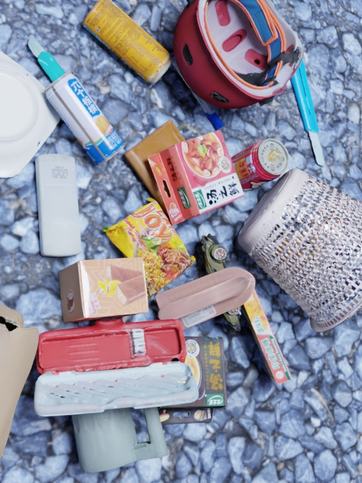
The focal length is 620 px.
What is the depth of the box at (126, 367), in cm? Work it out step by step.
Edges: (34, 390), (194, 374)
Real size ≈ 20.8 cm
Size in pixels = sqrt((194 - 34)^2 + (390 - 374)^2) = 161 px
Depth = focal length * real size / size in pixels = 620 * 20.8 / 161 = 80.1 cm
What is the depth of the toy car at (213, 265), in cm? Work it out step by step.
Edges: (210, 234), (233, 329)
Real size ≈ 15.1 cm
Size in pixels = sqrt((233 - 210)^2 + (329 - 234)^2) = 98 px
Depth = focal length * real size / size in pixels = 620 * 15.1 / 98 = 95.5 cm
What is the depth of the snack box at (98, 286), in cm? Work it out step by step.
Edges: (59, 290), (146, 290)
Real size ≈ 12.1 cm
Size in pixels = 146 - 59 = 87 px
Depth = focal length * real size / size in pixels = 620 * 12.1 / 87 = 86.2 cm
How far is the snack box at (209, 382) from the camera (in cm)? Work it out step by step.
Edges: (192, 337), (192, 422)
Real size ≈ 12.7 cm
Size in pixels = 422 - 337 = 85 px
Depth = focal length * real size / size in pixels = 620 * 12.7 / 85 = 92.6 cm
